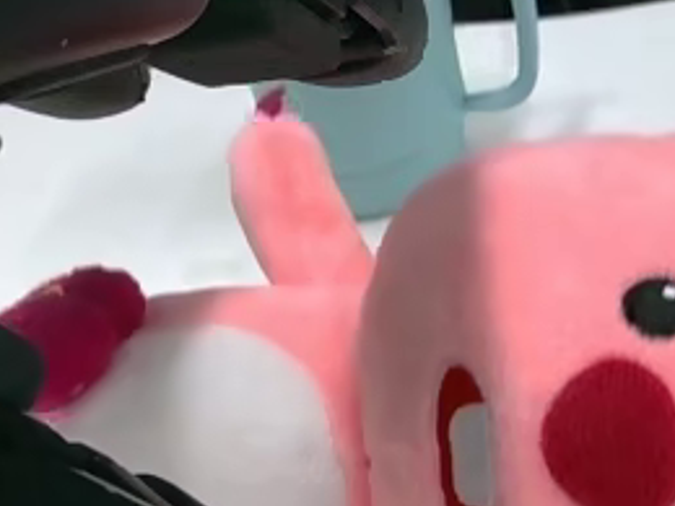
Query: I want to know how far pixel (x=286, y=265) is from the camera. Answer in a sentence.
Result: Pixel (x=286, y=265) sits 21.6 centimetres from the camera.
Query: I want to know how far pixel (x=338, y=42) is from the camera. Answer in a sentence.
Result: Pixel (x=338, y=42) sits 14.1 centimetres from the camera.
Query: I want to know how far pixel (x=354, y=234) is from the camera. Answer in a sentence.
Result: Pixel (x=354, y=234) sits 22.4 centimetres from the camera.
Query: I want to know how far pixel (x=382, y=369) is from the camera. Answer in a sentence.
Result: Pixel (x=382, y=369) sits 18.1 centimetres from the camera.
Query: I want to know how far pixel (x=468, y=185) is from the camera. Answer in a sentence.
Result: Pixel (x=468, y=185) sits 18.6 centimetres from the camera.
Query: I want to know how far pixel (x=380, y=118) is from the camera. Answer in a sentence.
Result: Pixel (x=380, y=118) sits 36.4 centimetres from the camera.
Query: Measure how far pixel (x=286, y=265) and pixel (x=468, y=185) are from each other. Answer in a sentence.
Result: Pixel (x=286, y=265) and pixel (x=468, y=185) are 4.8 centimetres apart.
